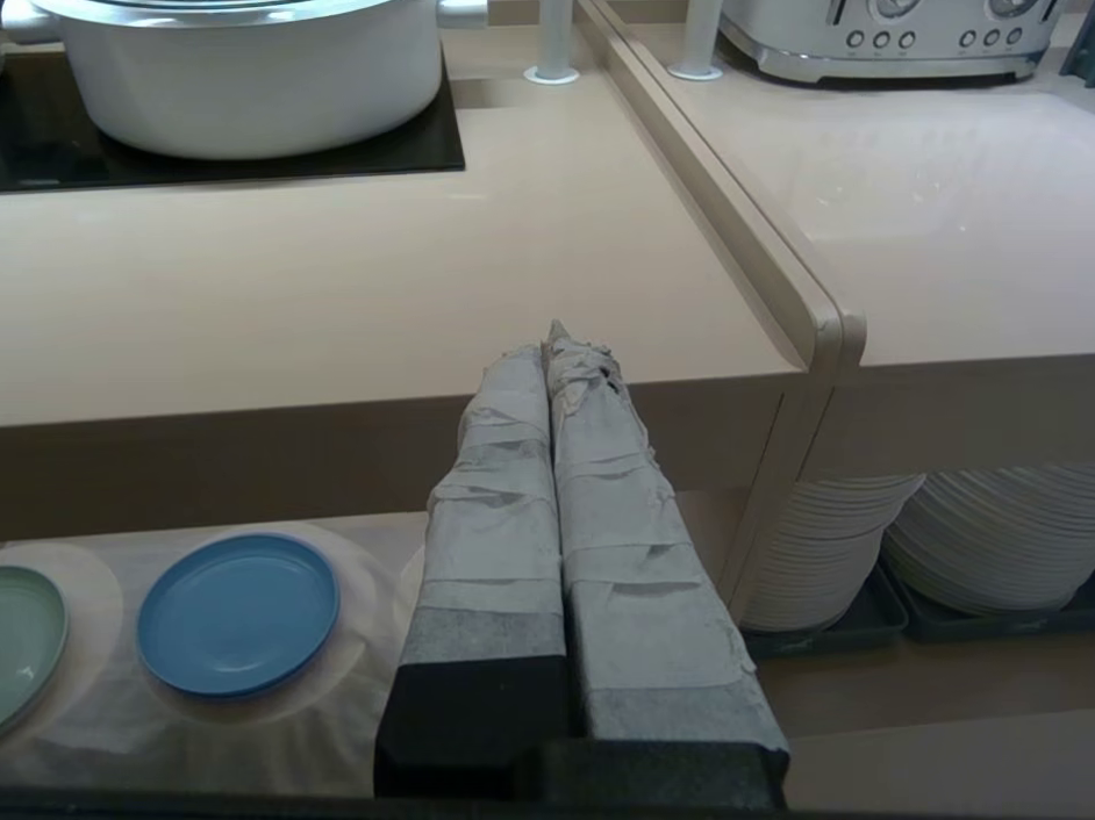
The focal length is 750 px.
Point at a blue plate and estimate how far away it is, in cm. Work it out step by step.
Location: (241, 606)
Endpoints: (140, 649), (336, 583)
Size in the image = √((336 − 140)² + (649 − 583)²) = 207 px
True size ≈ 19.0 cm
Distance from the camera = focal length × true size ÷ size in the image = 750 × 19.0 ÷ 207 = 68.8 cm
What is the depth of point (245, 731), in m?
0.668
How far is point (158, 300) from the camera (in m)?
0.446
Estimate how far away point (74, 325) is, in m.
0.426
